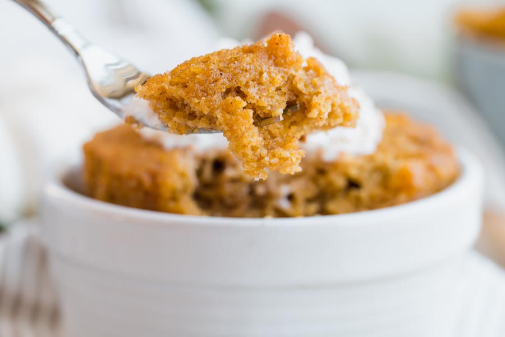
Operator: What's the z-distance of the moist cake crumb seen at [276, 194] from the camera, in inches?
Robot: Around 7.5 in.
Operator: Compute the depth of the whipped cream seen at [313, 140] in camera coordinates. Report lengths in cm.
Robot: Around 18.9 cm.
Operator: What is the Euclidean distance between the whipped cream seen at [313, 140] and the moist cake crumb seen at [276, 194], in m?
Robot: Around 0.013 m.
